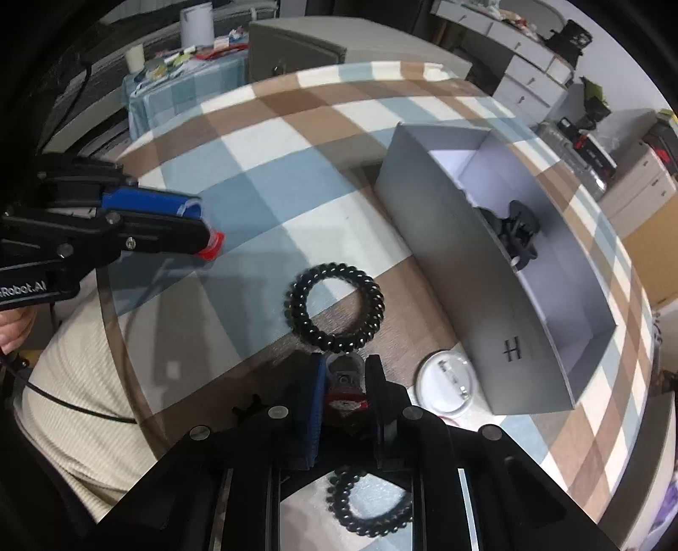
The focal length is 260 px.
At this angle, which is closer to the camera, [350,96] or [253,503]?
[253,503]

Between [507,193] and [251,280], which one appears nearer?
[251,280]

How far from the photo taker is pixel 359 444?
0.11 m

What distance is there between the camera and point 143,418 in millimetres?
101

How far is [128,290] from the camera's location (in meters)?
0.12

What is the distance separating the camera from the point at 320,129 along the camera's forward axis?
0.692 ft

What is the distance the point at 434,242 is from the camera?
145 mm

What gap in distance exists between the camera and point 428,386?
137 mm

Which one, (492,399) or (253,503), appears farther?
(492,399)

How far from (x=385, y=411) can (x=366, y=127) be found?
0.25 m

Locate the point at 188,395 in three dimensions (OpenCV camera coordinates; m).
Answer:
(-0.084, 0.054, 0.113)

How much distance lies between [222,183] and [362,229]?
4.41 inches

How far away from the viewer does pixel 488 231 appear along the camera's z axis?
0.10 meters

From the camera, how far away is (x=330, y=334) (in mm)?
138

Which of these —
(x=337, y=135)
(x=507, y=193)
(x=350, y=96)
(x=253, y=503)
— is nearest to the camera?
(x=253, y=503)

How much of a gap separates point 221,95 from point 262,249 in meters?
0.23

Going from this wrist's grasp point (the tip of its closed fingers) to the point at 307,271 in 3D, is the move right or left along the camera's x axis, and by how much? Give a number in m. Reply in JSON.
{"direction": "left", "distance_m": 0.024}

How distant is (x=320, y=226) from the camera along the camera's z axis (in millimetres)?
167

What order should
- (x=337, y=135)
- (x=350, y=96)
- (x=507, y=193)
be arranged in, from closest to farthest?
(x=507, y=193)
(x=337, y=135)
(x=350, y=96)

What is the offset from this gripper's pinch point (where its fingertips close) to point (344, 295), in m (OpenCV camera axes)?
(-0.002, -0.036, 0.022)

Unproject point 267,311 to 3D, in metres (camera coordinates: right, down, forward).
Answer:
(-0.043, 0.009, 0.140)

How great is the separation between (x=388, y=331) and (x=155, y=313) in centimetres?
14.0

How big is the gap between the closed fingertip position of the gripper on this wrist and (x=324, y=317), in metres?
0.03

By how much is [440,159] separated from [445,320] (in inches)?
4.85

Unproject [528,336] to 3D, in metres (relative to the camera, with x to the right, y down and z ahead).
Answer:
(0.085, 0.020, 0.100)

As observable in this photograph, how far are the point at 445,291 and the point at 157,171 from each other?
0.25 metres

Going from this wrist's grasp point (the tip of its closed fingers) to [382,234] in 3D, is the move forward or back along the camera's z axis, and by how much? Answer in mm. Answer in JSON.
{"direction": "forward", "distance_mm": 43}
